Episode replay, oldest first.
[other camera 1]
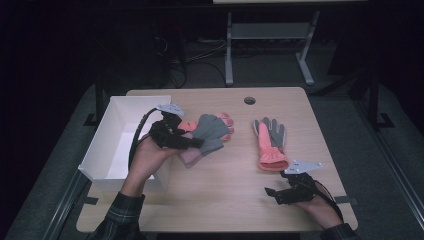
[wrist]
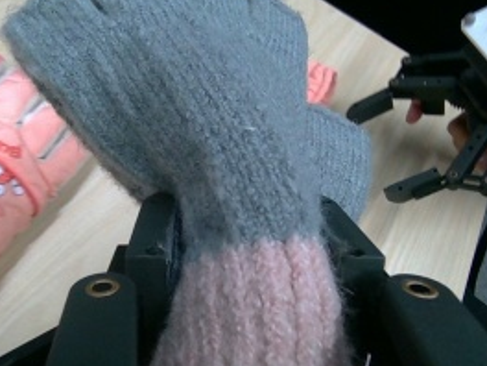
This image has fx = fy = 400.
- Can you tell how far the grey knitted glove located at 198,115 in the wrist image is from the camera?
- 89 millimeters
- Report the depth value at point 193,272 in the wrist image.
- 79 millimeters
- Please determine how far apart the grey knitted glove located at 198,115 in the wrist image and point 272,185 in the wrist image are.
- 23 millimeters
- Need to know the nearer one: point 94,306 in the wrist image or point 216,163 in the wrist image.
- point 94,306 in the wrist image
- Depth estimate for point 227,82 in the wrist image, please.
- 93 millimeters
